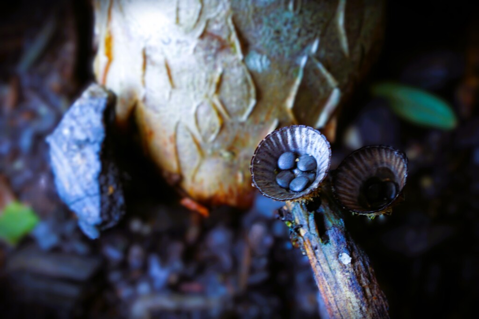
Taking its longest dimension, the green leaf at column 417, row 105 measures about 0.011 meters.
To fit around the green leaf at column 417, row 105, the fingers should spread 0.004 meters.
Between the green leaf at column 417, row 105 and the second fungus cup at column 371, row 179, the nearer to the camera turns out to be the second fungus cup.
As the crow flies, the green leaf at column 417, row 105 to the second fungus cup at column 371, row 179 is 0.026 meters.
